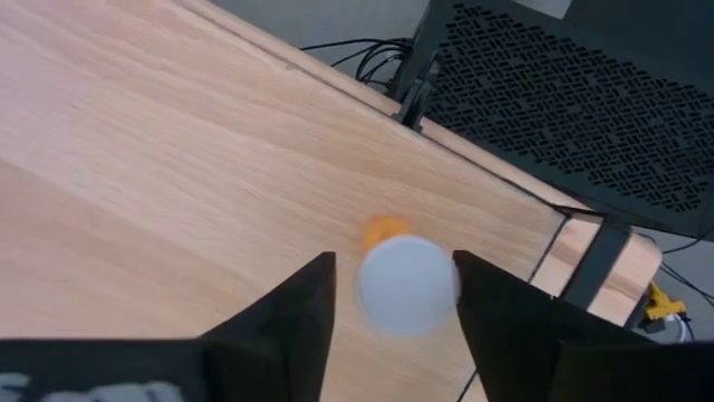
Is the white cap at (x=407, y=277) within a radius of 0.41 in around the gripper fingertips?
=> nope
